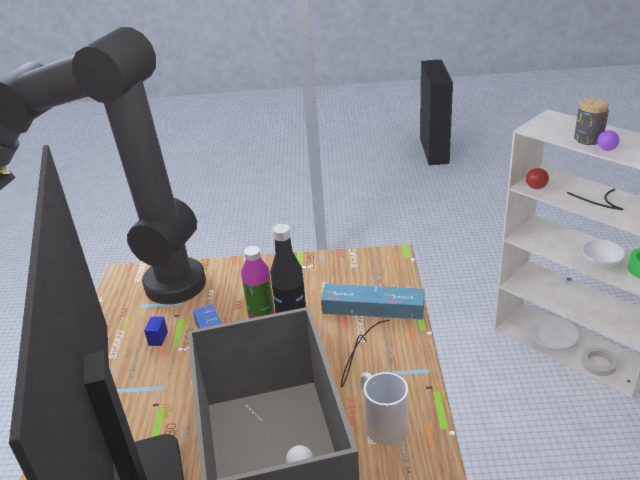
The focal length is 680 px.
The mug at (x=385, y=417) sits 3 ft from the camera.
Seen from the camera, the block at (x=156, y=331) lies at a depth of 4 ft.
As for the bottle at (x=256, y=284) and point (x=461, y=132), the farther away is point (x=461, y=132).
